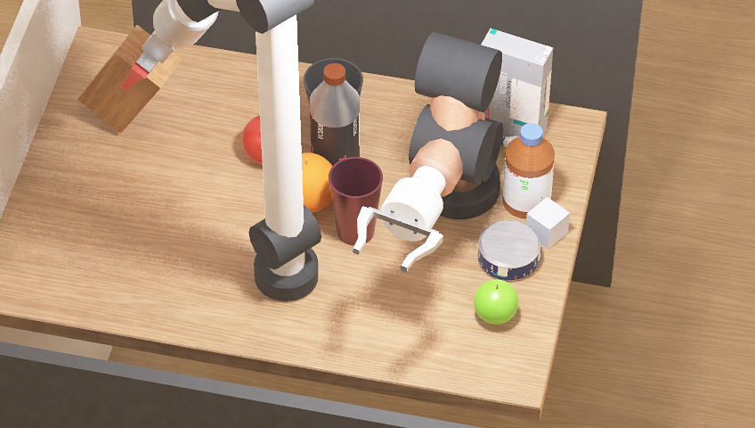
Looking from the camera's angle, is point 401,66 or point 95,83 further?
point 401,66

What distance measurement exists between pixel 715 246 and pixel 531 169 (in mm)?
1114

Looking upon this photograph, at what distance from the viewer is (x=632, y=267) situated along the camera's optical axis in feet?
15.562

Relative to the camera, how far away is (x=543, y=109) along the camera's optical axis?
3856 mm

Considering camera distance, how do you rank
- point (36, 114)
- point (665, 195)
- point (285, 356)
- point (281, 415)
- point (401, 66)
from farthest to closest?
point (665, 195), point (401, 66), point (36, 114), point (285, 356), point (281, 415)

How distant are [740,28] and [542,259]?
148.8 cm

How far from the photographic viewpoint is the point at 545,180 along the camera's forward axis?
3.761 meters

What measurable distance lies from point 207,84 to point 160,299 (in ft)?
1.320

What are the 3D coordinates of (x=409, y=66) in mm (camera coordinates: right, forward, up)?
(51, 4409, 237)

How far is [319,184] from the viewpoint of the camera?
3763mm

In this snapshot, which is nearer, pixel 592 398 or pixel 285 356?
pixel 285 356

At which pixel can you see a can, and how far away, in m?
(508, 250), 3.728 m

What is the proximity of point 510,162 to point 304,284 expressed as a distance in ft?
1.081

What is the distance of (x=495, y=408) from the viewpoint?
3.617m

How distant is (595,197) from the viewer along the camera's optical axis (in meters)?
4.549

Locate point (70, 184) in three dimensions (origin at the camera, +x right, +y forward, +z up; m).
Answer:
(-0.430, 3.848, 0.042)

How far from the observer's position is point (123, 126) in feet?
12.719

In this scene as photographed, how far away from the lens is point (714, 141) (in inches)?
194.37
